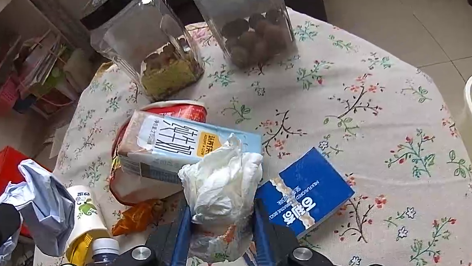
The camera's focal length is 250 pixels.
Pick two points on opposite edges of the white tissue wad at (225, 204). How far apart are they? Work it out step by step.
True size ≈ 5.4 cm
Endpoints: (217, 148), (233, 260)
Size in pixels = √((233 - 217)² + (260 - 148)²) = 113 px
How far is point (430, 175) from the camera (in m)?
0.16
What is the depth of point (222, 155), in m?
0.12
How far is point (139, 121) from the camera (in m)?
0.21
